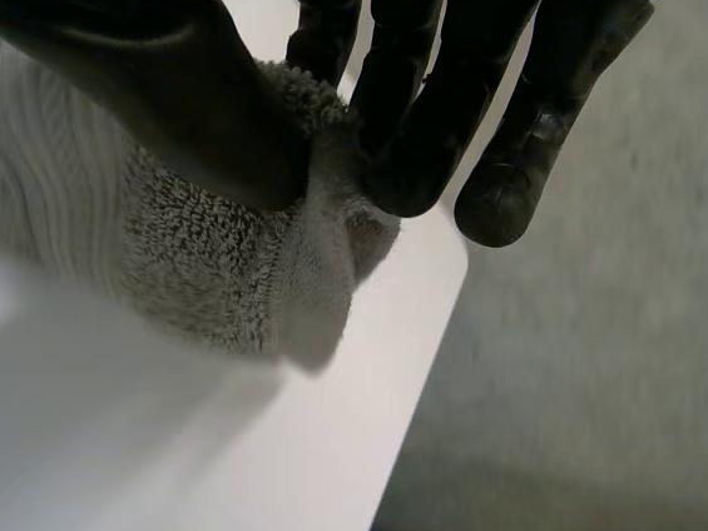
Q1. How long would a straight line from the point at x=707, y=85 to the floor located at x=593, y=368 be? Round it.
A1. Around 15 in, point to point.

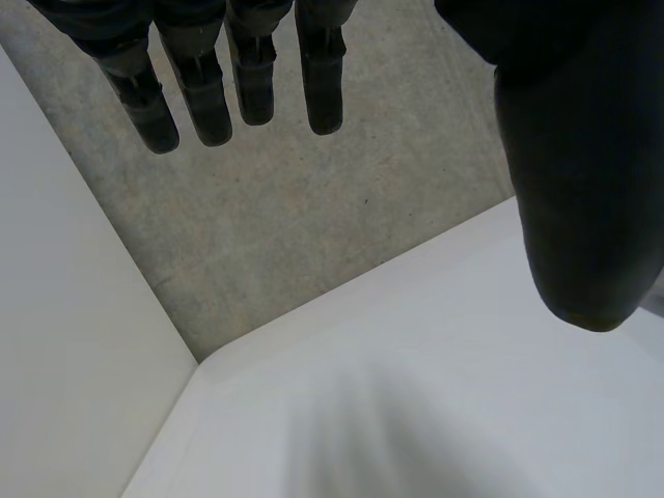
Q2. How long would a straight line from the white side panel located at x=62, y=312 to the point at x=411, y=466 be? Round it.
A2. Around 15 in, point to point.

